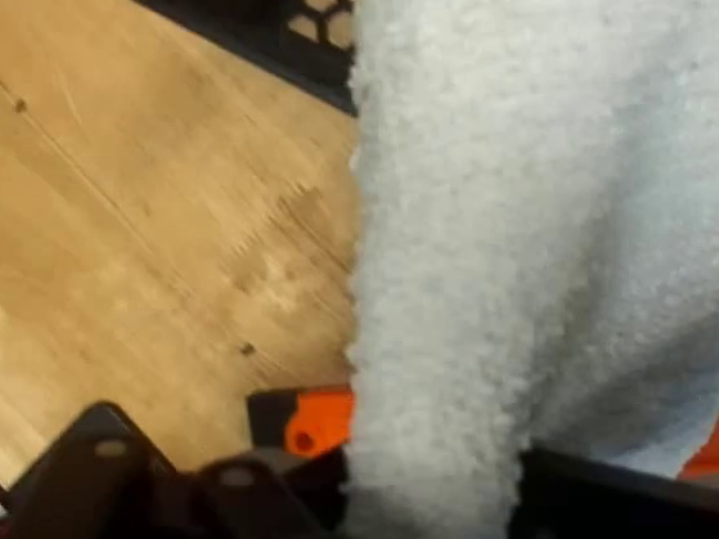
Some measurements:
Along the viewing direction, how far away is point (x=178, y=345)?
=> 0.431 m.
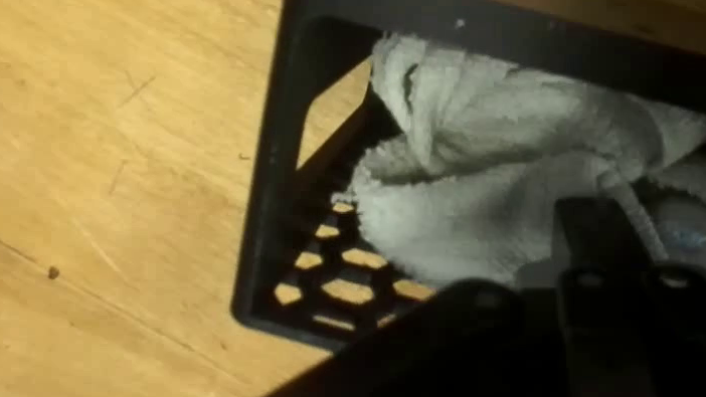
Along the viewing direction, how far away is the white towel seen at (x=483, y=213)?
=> 0.165 m.
